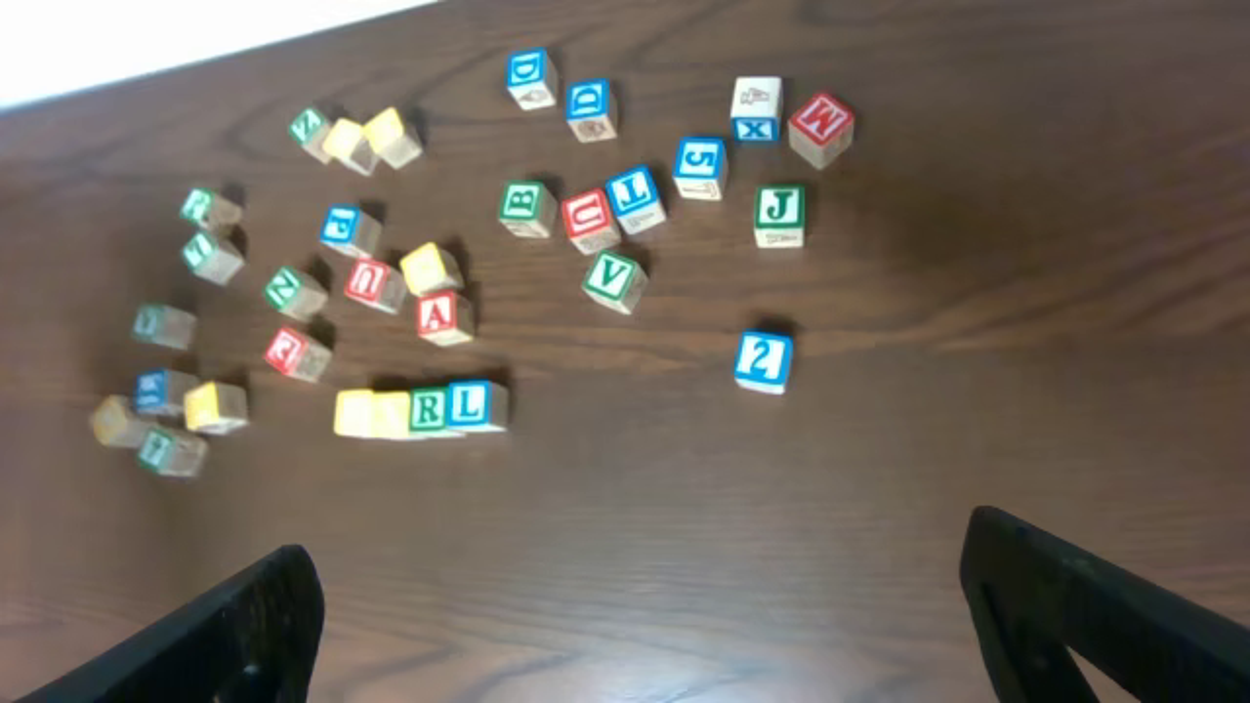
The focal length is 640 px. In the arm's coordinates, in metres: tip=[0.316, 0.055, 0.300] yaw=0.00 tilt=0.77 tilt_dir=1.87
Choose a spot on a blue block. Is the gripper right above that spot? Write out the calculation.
Blue block: at (631, 186)
Spot straight below the gripper: (762, 553)
Offset right in the image ≈ -0.070 m
Offset up in the image ≈ 0.236 m
Image right, in the arm's axes = (cos(yaw), sin(yaw)) = (cos(0.00), sin(0.00)) = (1.000, 0.000)
Image up, in the arm's axes = (-sin(yaw), cos(yaw)) = (0.000, 1.000)
Move = offset right × image right + offset up × image up = -0.070 × (1.000, 0.000) + 0.236 × (0.000, 1.000) = (-0.070, 0.236) m
Goal = tip + move = (0.316, 0.055) + (-0.070, 0.236) = (0.246, 0.291) m
Distance to move = √((-0.070)² + 0.236²) = 0.246 m
Lined up (within 0.02 m)? 0.246 ≥ 0.02, so no
